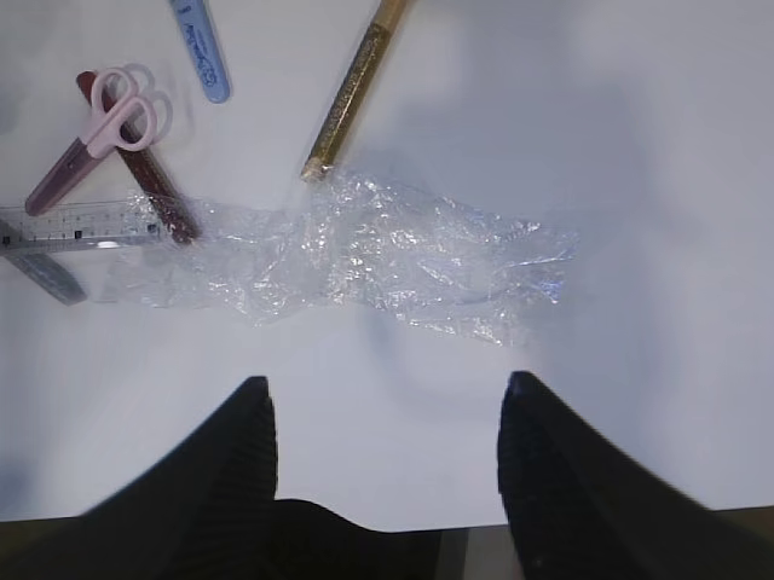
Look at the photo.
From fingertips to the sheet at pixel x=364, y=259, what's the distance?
approx 23.8 cm
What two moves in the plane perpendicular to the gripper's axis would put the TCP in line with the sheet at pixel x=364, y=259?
0.8 cm to the left, 7.0 cm down
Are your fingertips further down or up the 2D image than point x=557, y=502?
up
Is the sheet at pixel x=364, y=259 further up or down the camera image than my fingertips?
up
